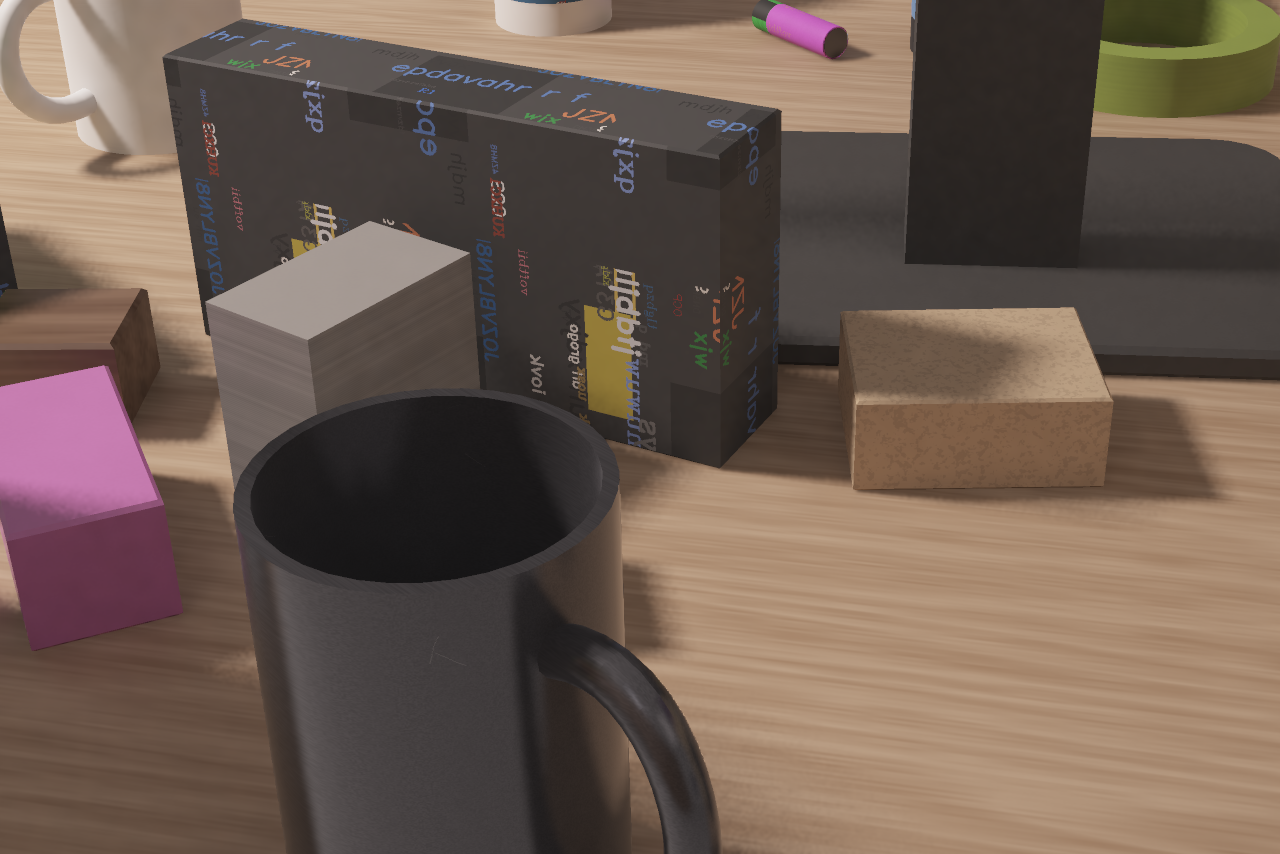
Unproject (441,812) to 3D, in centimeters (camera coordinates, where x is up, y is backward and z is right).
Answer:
(-6.7, -33.3, -3.5)

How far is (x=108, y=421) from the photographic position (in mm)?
493

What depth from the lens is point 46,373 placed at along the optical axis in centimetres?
54.6

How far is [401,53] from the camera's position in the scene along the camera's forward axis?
1.824 feet

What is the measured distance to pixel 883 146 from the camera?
705 mm

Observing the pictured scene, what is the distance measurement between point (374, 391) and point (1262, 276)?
0.289 metres

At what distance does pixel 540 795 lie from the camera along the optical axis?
1.112ft

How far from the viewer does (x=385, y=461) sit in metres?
0.371

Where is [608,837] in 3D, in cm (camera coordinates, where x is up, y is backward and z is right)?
(-7.8, -36.1, -0.6)

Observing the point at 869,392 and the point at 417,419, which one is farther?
the point at 869,392

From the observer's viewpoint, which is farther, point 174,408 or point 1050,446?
point 174,408

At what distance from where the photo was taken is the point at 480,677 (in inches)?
12.62

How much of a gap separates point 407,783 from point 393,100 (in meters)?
0.249

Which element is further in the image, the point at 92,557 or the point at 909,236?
the point at 909,236

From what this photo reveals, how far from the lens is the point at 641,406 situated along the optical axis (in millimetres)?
533

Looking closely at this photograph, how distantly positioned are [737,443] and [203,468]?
0.495 ft

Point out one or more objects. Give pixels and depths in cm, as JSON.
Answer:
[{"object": "box", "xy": [972, 399], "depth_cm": 50.5}]

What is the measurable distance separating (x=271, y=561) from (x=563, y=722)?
5.9cm
